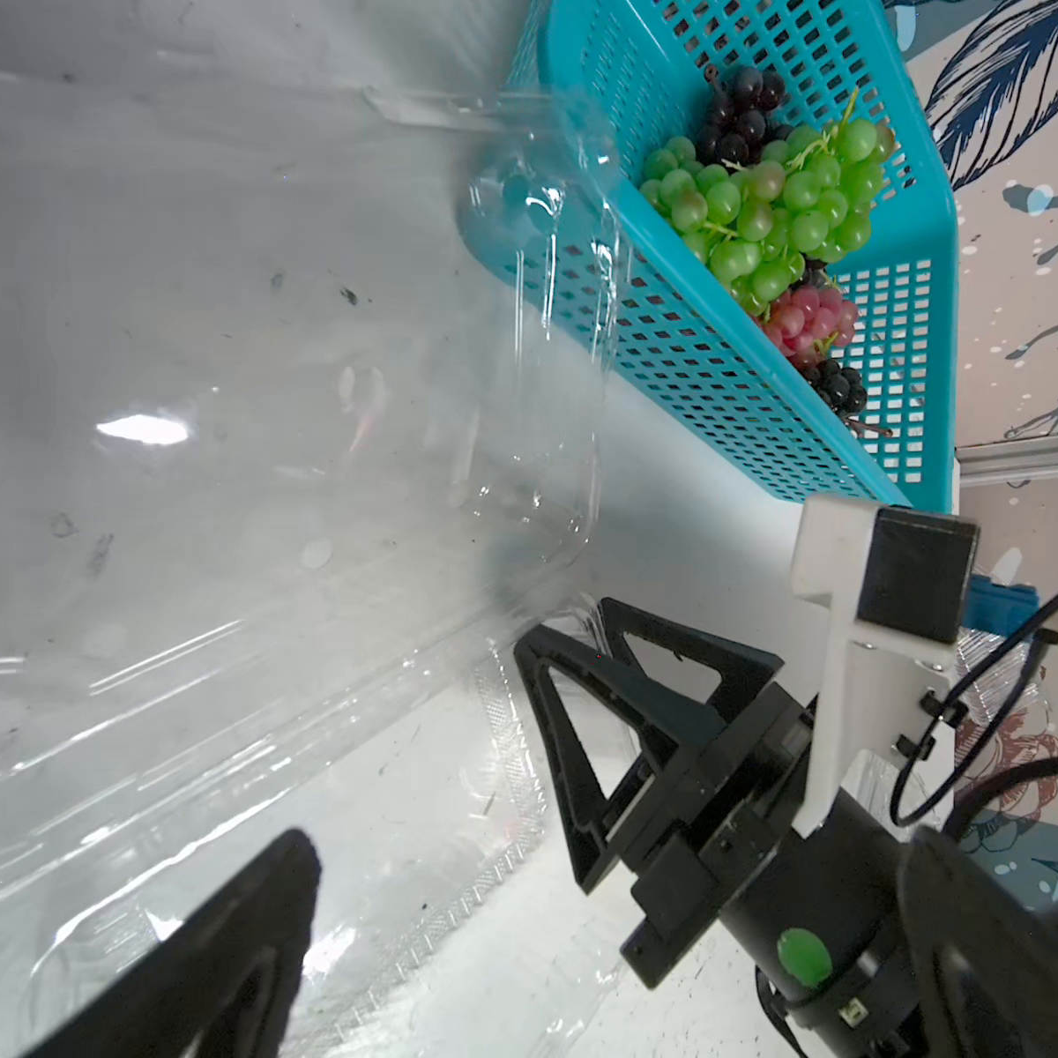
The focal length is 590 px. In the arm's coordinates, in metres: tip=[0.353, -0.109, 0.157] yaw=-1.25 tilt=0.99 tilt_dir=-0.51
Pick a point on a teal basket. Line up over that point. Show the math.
Teal basket: pixel (640, 53)
Where the gripper would land: (277, 730)
Offset right in the picture: about 0.168 m
Offset up in the picture: about 0.330 m
Picture right, in the arm's axes = (cos(yaw), sin(yaw)) = (cos(-1.25), sin(-1.25)) = (0.315, -0.949)
Picture up, in the arm's axes = (-sin(yaw), cos(yaw)) = (0.949, 0.315)
Move = offset right * picture right + offset up * picture up = 0.168 * (0.315, -0.949) + 0.330 * (0.949, 0.315) = (0.366, -0.055) m
Target = tip + move = (0.353, -0.109) + (0.366, -0.055) = (0.719, -0.164) m
Length of the move = sqrt(0.366^2 + (-0.055)^2) = 0.370 m
Lined up before the move (within 0.02 m)? 0.370 >= 0.02, so no
